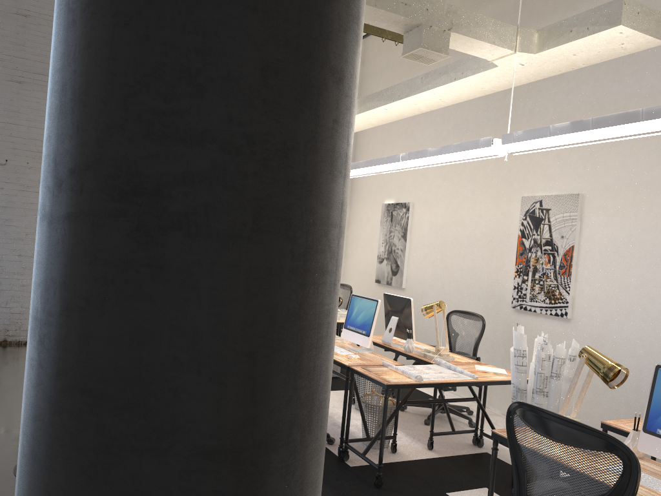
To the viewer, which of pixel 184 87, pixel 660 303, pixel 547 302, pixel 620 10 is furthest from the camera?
pixel 547 302

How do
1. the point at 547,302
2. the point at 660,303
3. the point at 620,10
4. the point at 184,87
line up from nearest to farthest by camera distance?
1. the point at 184,87
2. the point at 620,10
3. the point at 660,303
4. the point at 547,302

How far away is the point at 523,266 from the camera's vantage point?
594 centimetres

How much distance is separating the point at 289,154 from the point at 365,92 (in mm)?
8870

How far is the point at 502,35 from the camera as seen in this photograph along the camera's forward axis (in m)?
3.96

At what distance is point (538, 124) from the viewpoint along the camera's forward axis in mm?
5972

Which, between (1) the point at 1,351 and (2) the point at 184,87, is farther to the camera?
(1) the point at 1,351

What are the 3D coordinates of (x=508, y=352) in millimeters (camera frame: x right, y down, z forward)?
(1898, 1025, 6110)

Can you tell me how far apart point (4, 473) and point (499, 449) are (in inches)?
149

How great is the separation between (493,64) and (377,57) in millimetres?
4978

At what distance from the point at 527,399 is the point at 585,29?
8.25 feet

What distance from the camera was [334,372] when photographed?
5080 millimetres

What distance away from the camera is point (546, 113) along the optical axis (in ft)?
19.3

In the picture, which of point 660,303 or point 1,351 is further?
point 1,351

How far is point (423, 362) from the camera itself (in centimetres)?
492

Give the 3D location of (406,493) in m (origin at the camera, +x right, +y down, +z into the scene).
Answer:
(0.51, 1.60, 3.88)

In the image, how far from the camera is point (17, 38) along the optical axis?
7.23m

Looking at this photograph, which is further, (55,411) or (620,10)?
(620,10)

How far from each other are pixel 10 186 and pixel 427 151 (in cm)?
547

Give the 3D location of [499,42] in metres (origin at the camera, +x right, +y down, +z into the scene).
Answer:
(1.17, -1.48, 3.95)

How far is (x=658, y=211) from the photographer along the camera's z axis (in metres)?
4.73

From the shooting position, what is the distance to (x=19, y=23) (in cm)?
724

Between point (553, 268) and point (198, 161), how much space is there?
17.6ft
